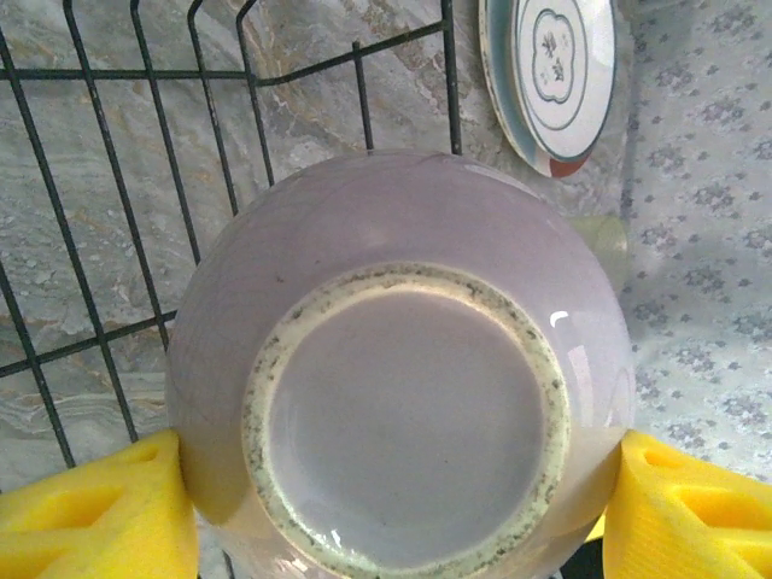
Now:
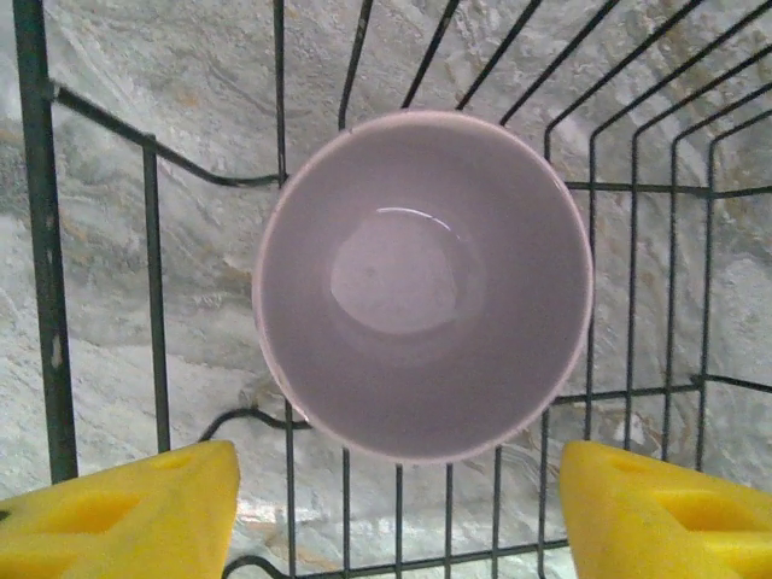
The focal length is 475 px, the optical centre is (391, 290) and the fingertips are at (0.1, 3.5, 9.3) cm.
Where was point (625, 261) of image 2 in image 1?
[167, 160]
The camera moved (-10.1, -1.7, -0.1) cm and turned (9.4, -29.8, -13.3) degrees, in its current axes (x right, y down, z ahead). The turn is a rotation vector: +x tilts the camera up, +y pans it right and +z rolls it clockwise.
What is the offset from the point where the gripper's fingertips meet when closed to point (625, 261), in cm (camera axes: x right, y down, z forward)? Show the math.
Match in image 1: (167, 160)
Lens distortion: small
Without the rotation = (167, 160) rotated by (-9.4, 29.8, 13.3) degrees = (453, 234)
Disparity in x = 453 - 625 = -172 px
Pixels from centre = 453 - 391 = 62 px
Depth = (focal length * move right - pixels from centre * move ahead) / disparity = (475 * (-10.1) - 62 * (-0.1)) / (-172) = (-4797.5 - (-6.2)) / (-172) = -4791.3 / (-172) = 27.9 cm
Right of the camera = (x - centre x) * depth / focal length = (625 - 391) * 27.9 / 475 = 13.7 cm
Down from the camera = (y - centre y) * depth / focal length = (261 - 290) * 27.9 / 475 = -1.7 cm
Offset = (right, down, depth) - fingertips = (13.7, -1.7, 27.9) - (0.1, 3.5, 9.3) = (13.6, -5.2, 18.6) cm
Between the fingers? no
